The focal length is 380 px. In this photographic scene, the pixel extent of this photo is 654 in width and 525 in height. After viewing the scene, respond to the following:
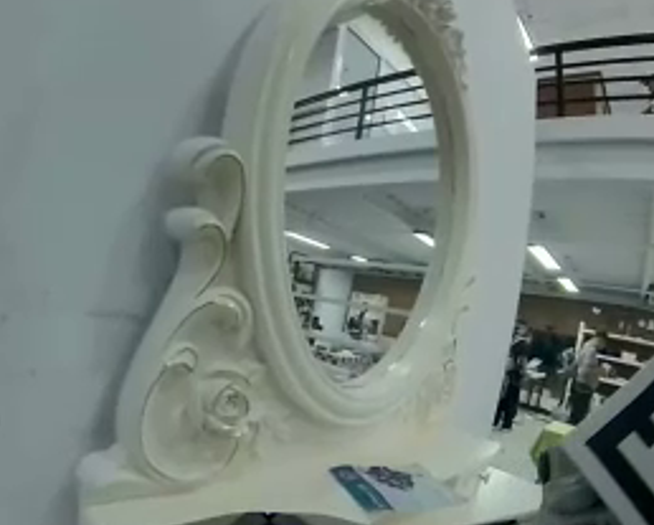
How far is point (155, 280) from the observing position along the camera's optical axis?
0.339m

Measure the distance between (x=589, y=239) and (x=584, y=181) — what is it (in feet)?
6.206

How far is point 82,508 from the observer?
9.51 inches

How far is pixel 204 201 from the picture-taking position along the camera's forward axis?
0.322m

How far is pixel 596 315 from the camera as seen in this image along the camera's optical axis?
5876 millimetres

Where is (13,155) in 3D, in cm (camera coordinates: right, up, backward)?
(-24.4, 9.4, -24.5)

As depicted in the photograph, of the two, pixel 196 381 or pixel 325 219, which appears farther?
pixel 325 219

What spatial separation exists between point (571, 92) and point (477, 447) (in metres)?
3.636

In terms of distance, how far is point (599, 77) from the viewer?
9.995 ft

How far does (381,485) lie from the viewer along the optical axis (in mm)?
415

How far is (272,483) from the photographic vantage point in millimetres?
372

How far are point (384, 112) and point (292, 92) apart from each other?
0.281 metres

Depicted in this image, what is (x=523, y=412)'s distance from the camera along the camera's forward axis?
5.498m

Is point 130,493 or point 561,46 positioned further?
point 561,46

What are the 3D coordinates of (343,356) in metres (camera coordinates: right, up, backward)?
(0.026, -0.138, -0.554)

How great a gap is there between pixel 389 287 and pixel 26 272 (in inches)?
20.98

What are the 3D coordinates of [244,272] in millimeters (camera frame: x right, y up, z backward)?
(-76, -9, -348)

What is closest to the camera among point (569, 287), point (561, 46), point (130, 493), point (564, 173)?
point (130, 493)

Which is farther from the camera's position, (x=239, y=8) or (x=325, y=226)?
(x=325, y=226)

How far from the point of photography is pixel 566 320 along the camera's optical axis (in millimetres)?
5979

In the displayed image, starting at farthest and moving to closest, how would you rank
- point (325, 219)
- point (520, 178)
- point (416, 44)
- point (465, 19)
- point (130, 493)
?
point (520, 178)
point (465, 19)
point (416, 44)
point (325, 219)
point (130, 493)

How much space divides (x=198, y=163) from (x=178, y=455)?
262 millimetres

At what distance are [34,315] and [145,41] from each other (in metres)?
0.272
